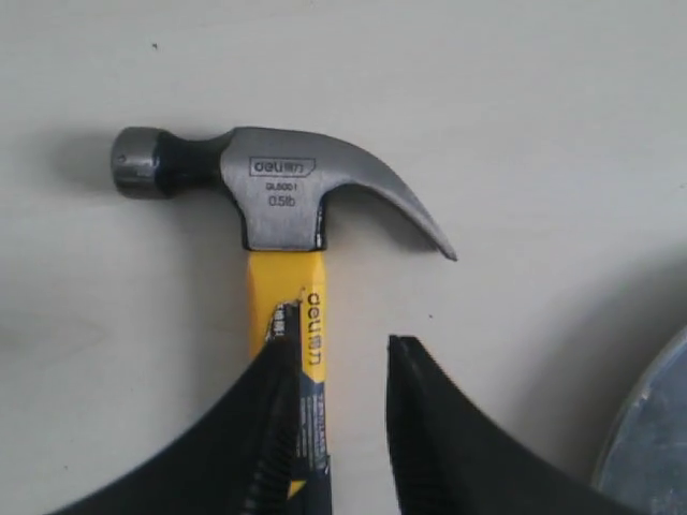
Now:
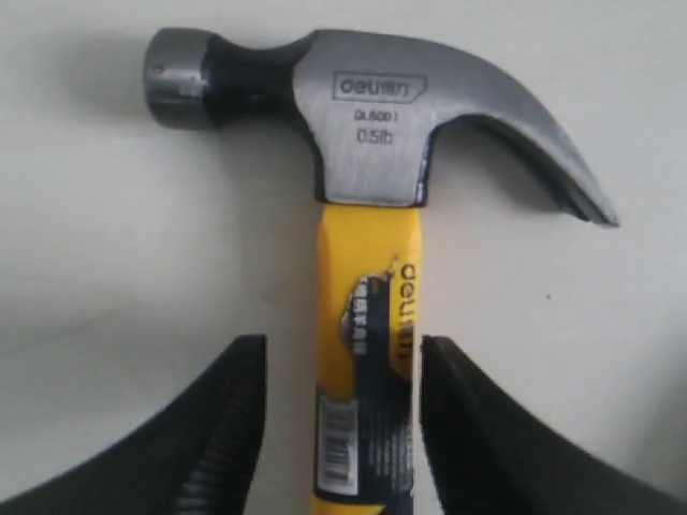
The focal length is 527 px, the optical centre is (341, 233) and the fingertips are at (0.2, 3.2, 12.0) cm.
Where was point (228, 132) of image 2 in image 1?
[176, 200]
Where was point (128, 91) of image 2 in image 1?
[98, 172]
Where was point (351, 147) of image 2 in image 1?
[265, 209]
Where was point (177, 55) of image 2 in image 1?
[135, 148]
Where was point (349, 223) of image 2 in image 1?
[267, 264]
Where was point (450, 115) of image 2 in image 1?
[333, 185]
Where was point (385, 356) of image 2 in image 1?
[299, 364]
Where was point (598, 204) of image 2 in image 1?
[440, 244]
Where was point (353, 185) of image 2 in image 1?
[269, 236]
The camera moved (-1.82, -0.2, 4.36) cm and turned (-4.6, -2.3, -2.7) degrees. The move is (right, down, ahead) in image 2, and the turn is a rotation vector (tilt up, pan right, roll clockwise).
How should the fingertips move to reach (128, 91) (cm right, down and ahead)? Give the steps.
In image 1: (98, 172)
Lens distortion: small
Corrected for the turn = (98, 172) rotated by (4.6, 2.3, 2.7) degrees = (124, 119)
Parallax in y = 119 − 91 = 28 px
Pixels from centre = 119 − 233 = -114 px
Depth = (focal length × move down − pixels from centre × move ahead) ÷ parallax = (527 × (-0.2) − (-114) × 4.36) ÷ 28 = (-105.4 − (-497.04)) ÷ 28 = 391.64 ÷ 28 = 14.0 cm
Right of the camera = (x − centre x) × depth ÷ focal length = (128 − 341) × 14.0 ÷ 527 = -5.7 cm
Down from the camera = (y − centre y) × depth ÷ focal length = (91 − 233) × 14.0 ÷ 527 = -3.8 cm
Offset = (right, down, depth) − fingertips = (-5.7, -3.8, 14.0) − (0.2, 3.2, 12.0) = (-5.9, -7.0, 2.0) cm
Between the fingers? no
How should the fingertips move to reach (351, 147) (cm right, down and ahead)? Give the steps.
In image 1: (265, 209)
Lens distortion: small
Corrected for the turn = (265, 209) rotated by (4.6, 2.3, 2.7) degrees = (288, 164)
Parallax in x = 288 − 351 = -63 px
Pixels from centre = 288 − 341 = -53 px
Depth = (focal length × move right − pixels from centre × move ahead) ÷ parallax = (527 × (-1.82) − (-53) × 4.36) ÷ (-63) = (-959.14 − (-231.08)) ÷ (-63) = -728.06 ÷ (-63) = 11.6 cm
Right of the camera = (x − centre x) × depth ÷ focal length = (351 − 341) × 11.6 ÷ 527 = 0.2 cm
Down from the camera = (y − centre y) × depth ÷ focal length = (147 − 233) × 11.6 ÷ 527 = -1.9 cm
Offset = (right, down, depth) − fingertips = (0.2, -1.9, 11.6) − (0.2, 3.2, 12.0) = (0.0, -5.1, -0.4) cm
Between the fingers? no
